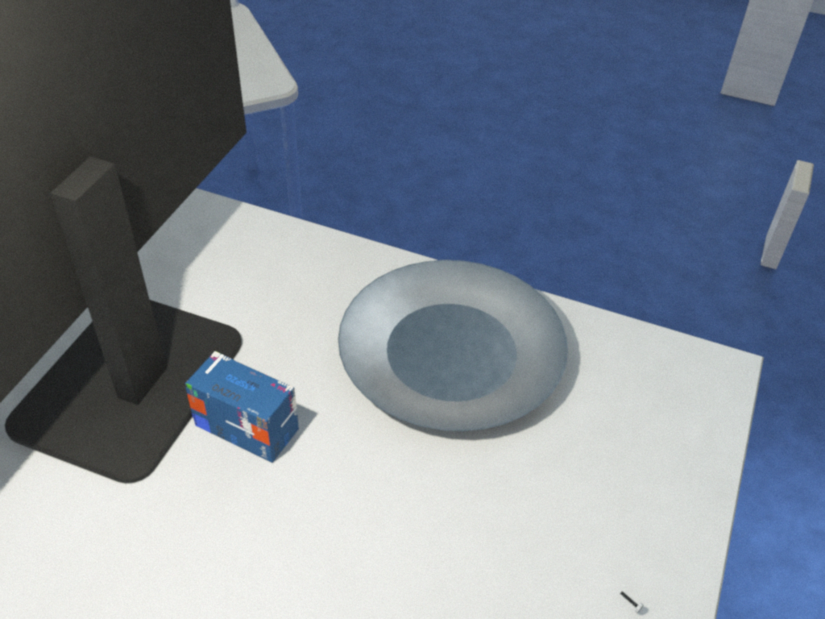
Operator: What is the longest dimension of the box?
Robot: 12.0cm
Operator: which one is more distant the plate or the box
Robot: The plate
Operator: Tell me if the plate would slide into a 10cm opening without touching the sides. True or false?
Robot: False
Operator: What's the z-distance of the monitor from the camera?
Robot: 76.1cm
